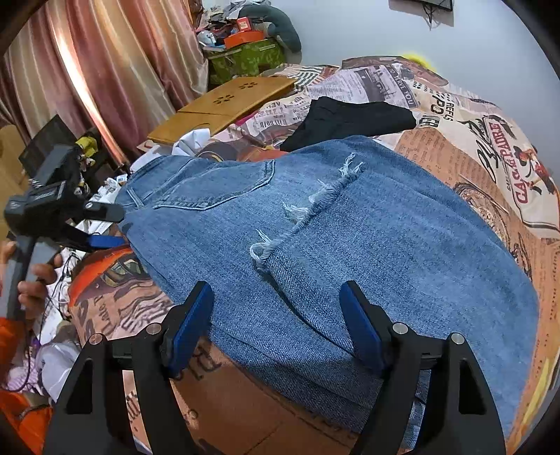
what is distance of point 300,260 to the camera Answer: 12.3 centimetres
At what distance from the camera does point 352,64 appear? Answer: 54.9 centimetres
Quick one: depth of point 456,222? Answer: 13.4 centimetres
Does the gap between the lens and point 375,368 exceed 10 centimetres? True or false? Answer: false
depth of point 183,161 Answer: 32.4 centimetres
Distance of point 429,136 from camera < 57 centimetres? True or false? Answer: true
